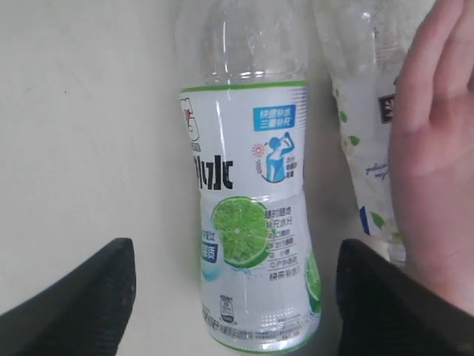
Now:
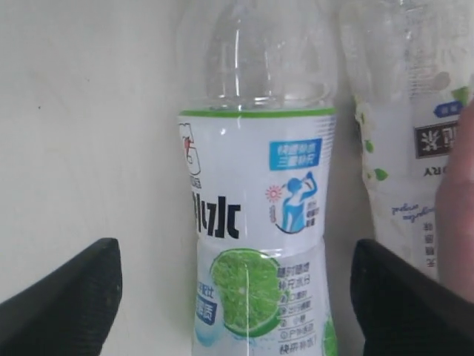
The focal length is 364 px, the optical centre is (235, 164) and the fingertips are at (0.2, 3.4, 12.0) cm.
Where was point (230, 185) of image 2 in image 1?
[223, 146]
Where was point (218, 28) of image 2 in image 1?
[208, 19]
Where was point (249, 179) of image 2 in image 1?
[238, 139]
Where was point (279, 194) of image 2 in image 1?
[263, 151]
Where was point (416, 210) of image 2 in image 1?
[385, 168]
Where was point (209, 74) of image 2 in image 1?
[202, 56]
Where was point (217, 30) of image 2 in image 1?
[208, 21]
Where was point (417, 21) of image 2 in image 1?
[379, 6]
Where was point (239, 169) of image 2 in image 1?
[230, 131]
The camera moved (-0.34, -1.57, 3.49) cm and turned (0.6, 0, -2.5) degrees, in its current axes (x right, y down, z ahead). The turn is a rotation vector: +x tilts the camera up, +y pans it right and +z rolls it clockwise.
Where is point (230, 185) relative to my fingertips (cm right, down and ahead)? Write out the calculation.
In image 1: (223, 146)
Lens distortion: small
Corrected for the turn = (223, 146) rotated by (-0.6, 0, 2.5) degrees = (224, 149)
Parallax in y = 149 − 185 = -36 px
Pixels from centre = 149 − 164 = -15 px
Depth = (focal length × move down − pixels from centre × move ahead) ÷ parallax = (364 × (-1.57) − (-15) × 3.49) ÷ (-36) = (-571.48 − (-52.35)) ÷ (-36) = -519.13 ÷ (-36) = 14.4 cm
Right of the camera = (x − centre x) × depth ÷ focal length = (230 − 235) × 14.4 ÷ 364 = -0.2 cm
Down from the camera = (y − centre y) × depth ÷ focal length = (185 − 164) × 14.4 ÷ 364 = 0.8 cm
Offset = (right, down, depth) − fingertips = (-0.2, 0.8, 14.4) − (0.2, 3.4, 12.0) = (-0.4, -2.6, 2.4) cm
Would the fingertips close on that exact spot? no
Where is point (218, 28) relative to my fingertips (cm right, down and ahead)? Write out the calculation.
In image 1: (208, 19)
Lens distortion: small
Corrected for the turn = (208, 19) rotated by (-0.6, 0, 2.5) degrees = (214, 22)
Parallax in y = 22 − 28 = -6 px, too small to triangulate
Depth ≈ 14.3 cm
Right of the camera = (x − centre x) × depth ÷ focal length = (218 − 235) × 14.3 ÷ 364 = -0.7 cm
Down from the camera = (y − centre y) × depth ÷ focal length = (28 − 164) × 14.3 ÷ 364 = -5.3 cm
Offset = (right, down, depth) − fingertips = (-0.7, -5.3, 14.3) − (0.2, 3.4, 12.0) = (-0.9, -8.7, 2.3) cm
Would the fingertips close on that exact spot? no
